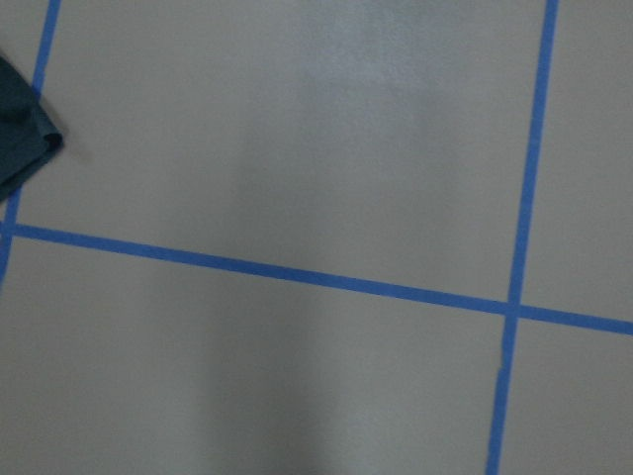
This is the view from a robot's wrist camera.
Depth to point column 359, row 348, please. 351 mm.
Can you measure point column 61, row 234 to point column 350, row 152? 238 mm.
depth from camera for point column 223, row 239 359 mm.
